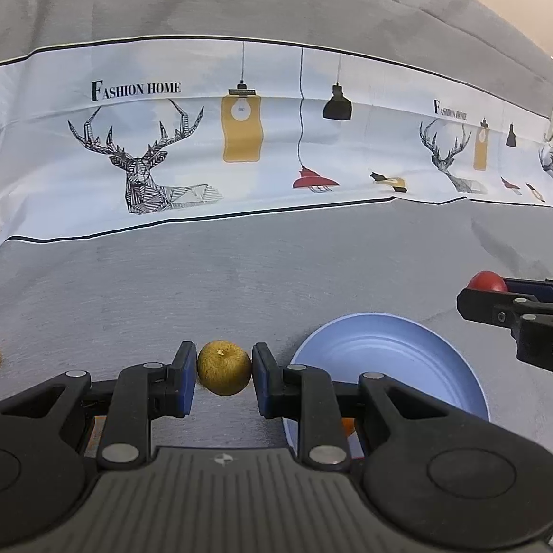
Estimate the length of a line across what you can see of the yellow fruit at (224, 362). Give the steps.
True size ~ 2.3 cm
Endpoints: (224, 340), (224, 395)
Apparent size = 395 - 340 = 55 px
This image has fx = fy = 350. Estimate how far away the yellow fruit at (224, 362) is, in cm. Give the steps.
Depth = focal length * true size / apparent size = 350 * 2.3 / 55 = 14.6 cm
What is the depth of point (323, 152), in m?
0.566
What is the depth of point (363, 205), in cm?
49.8
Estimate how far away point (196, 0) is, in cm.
39.0
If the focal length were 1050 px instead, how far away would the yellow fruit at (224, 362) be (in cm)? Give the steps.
Depth = focal length * true size / apparent size = 1050 * 2.3 / 55 = 43.9 cm
